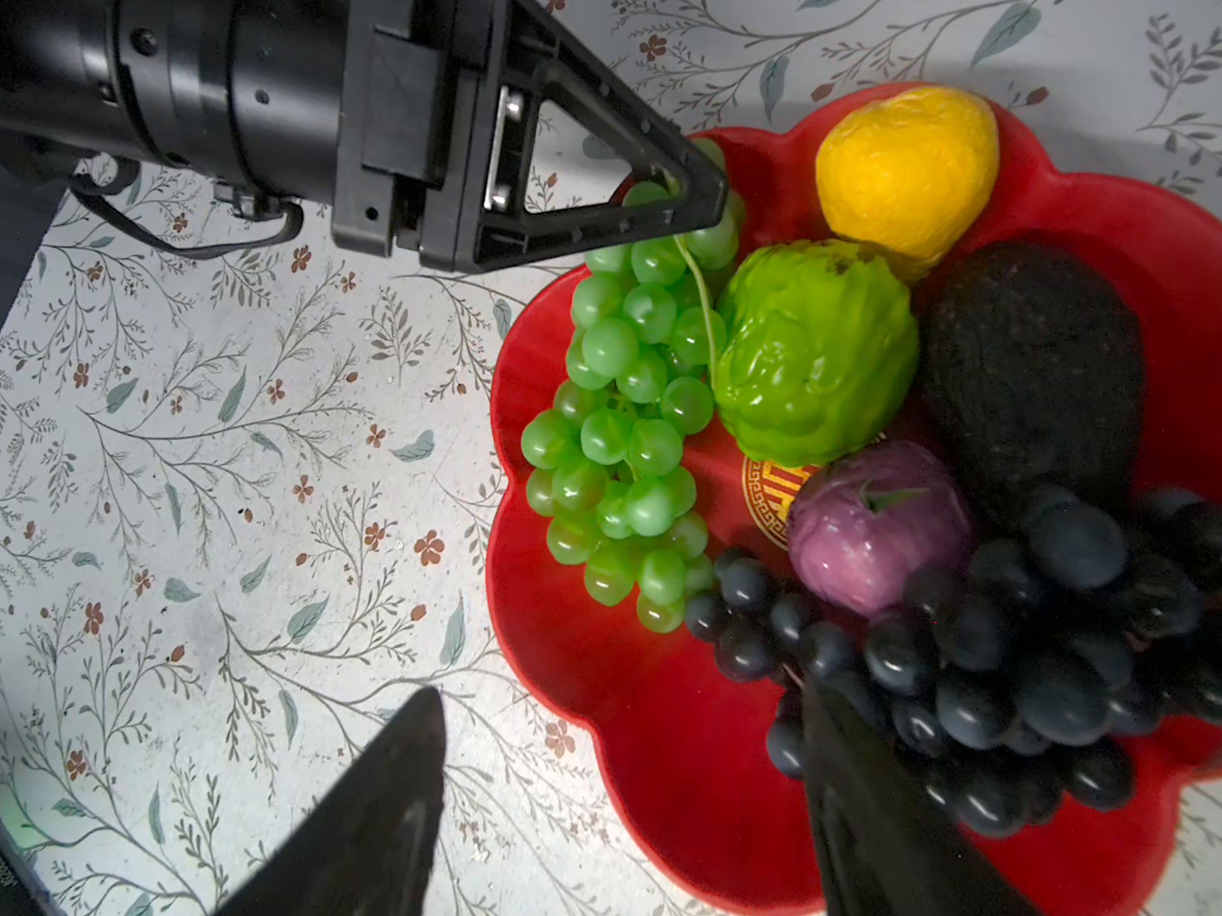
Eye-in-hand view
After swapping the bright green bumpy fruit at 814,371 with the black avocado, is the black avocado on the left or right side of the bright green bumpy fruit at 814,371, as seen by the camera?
Left.
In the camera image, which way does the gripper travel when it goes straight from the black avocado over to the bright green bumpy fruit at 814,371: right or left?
Left.
